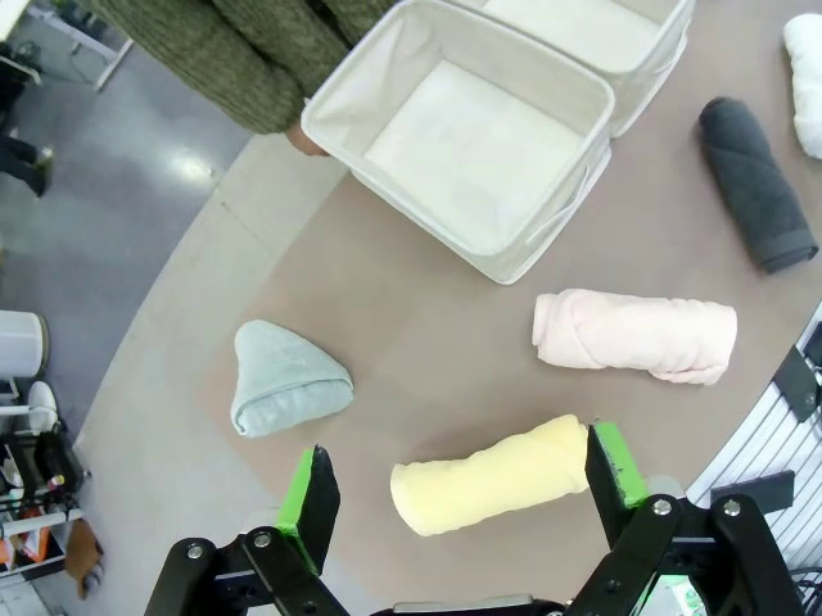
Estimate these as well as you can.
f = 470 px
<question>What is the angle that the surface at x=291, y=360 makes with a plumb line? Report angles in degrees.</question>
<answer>15 deg</answer>
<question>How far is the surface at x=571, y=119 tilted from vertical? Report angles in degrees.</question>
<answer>3 deg</answer>
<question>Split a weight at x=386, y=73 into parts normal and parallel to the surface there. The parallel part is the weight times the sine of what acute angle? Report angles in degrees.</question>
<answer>83 deg</answer>
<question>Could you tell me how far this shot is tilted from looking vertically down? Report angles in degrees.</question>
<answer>18 deg</answer>
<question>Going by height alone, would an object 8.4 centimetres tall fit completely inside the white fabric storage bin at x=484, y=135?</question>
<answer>yep</answer>
